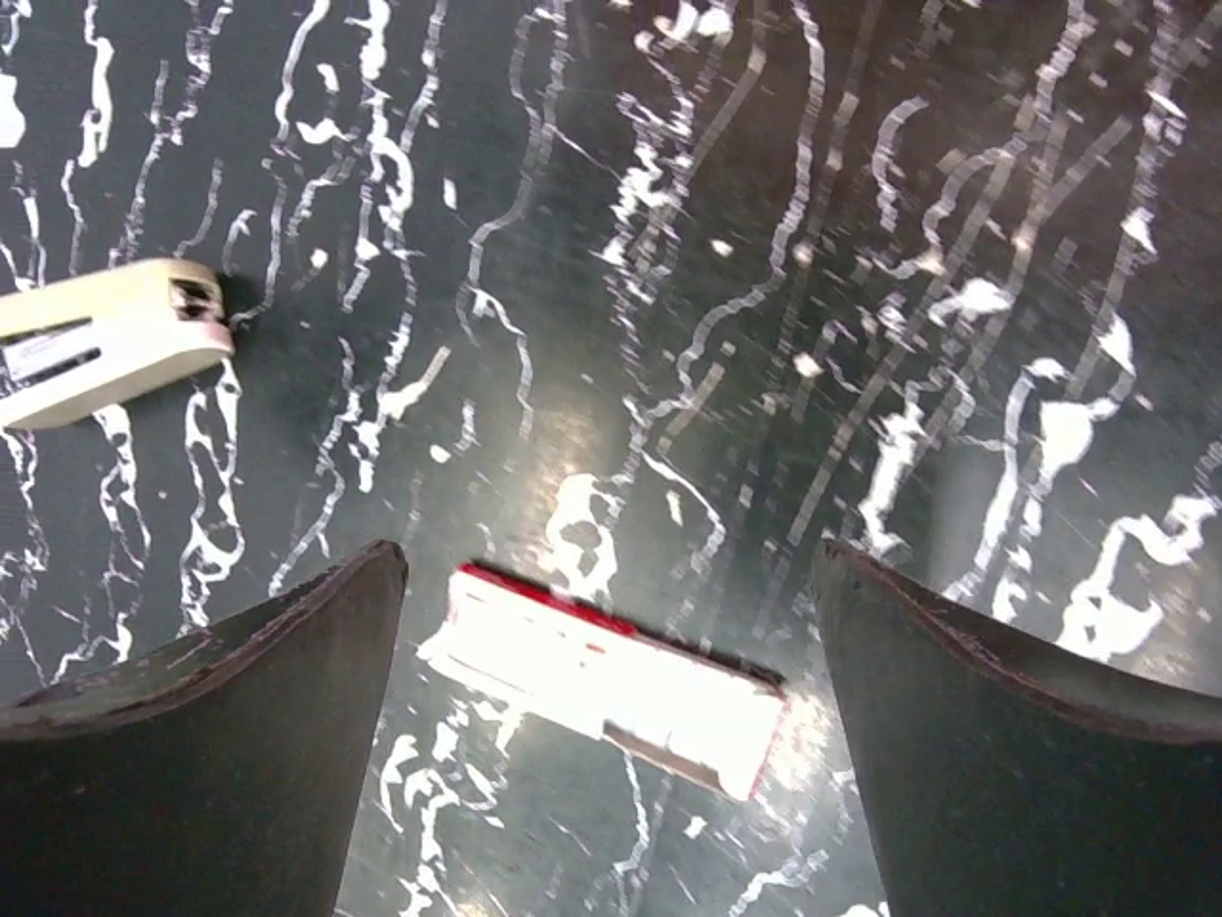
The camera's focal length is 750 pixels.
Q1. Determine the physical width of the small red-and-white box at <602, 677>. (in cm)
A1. Best guess: 4.3 cm.

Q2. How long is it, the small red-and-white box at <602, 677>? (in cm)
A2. Around 12.2 cm, longest side.

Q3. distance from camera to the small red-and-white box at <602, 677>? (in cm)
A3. Looks like 25.8 cm.

